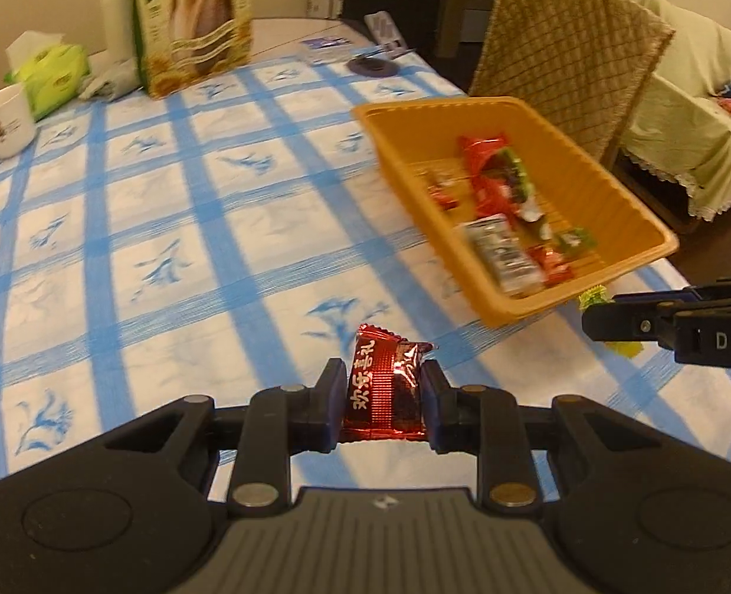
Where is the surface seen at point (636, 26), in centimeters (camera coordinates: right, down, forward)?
(52.4, -51.4, 61.2)

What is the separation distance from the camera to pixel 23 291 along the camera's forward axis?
0.318 m

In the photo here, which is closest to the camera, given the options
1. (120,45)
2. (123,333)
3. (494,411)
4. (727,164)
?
(494,411)

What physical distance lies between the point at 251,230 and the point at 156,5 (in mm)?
369

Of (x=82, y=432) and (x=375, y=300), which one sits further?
(x=375, y=300)

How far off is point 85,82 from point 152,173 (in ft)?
1.081

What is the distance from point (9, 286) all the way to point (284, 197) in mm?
295

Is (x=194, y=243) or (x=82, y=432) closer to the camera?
(x=82, y=432)

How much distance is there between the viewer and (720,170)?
1.304 m

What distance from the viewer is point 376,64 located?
0.652 m

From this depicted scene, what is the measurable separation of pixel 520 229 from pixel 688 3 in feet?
8.070

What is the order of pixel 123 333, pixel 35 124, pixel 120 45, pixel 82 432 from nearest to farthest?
pixel 82 432 → pixel 123 333 → pixel 35 124 → pixel 120 45

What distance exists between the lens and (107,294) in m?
0.326

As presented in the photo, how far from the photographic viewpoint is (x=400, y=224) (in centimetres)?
40.0

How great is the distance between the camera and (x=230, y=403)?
27.9 cm

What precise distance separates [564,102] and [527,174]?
563mm

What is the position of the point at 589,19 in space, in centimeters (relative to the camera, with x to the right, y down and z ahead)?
(46.1, -56.8, 69.0)

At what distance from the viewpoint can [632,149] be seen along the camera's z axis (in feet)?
5.517

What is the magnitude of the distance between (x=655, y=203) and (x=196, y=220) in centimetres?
202.3

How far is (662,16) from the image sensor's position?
1308mm

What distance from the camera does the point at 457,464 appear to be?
26.3 centimetres

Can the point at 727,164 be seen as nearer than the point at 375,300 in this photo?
No

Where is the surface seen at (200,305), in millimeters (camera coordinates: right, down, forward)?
(-129, 8, 328)
